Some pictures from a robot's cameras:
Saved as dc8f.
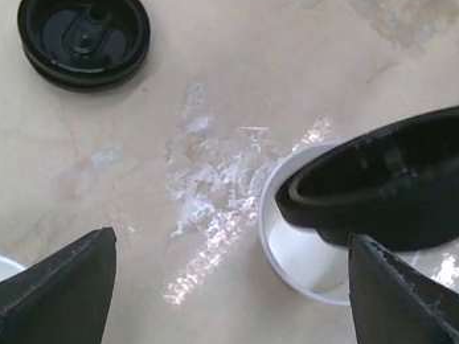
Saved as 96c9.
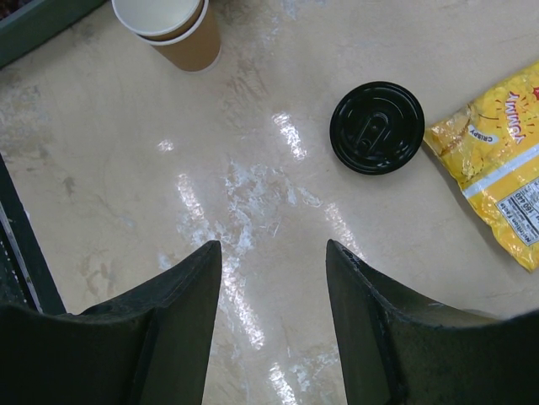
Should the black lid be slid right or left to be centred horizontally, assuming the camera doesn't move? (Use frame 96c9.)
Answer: Left
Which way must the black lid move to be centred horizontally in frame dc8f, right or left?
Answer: Right
